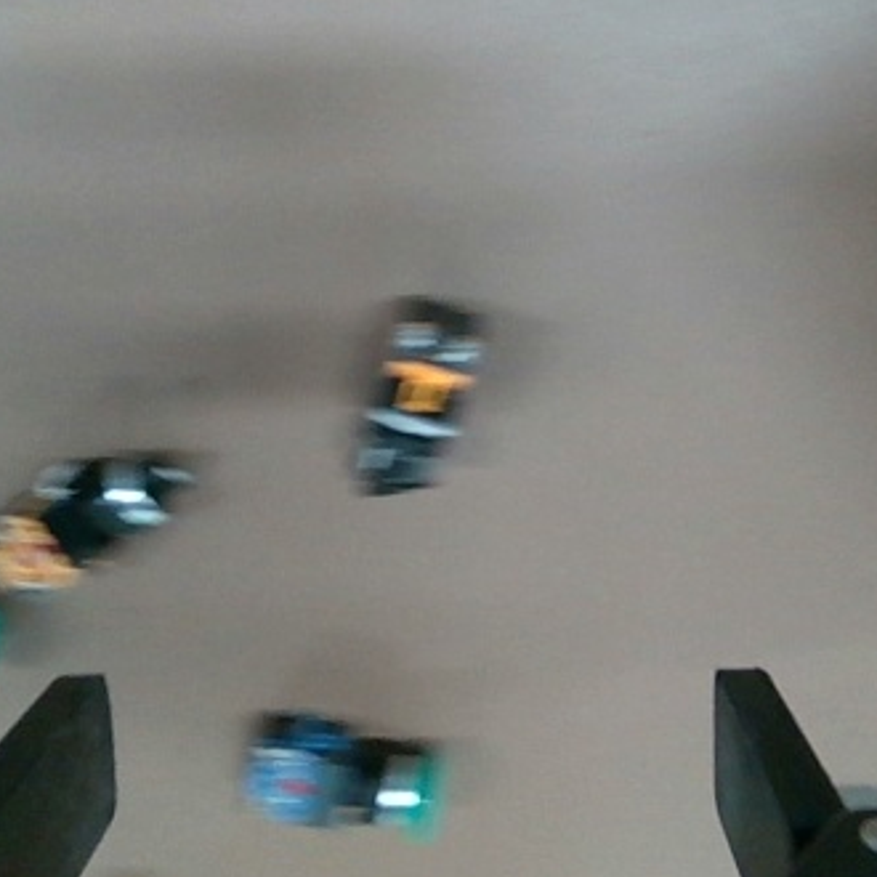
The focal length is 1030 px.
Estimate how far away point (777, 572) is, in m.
0.434
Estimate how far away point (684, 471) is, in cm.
42.2
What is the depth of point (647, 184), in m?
0.392
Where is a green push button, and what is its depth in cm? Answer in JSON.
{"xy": [344, 777], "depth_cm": 42.6}
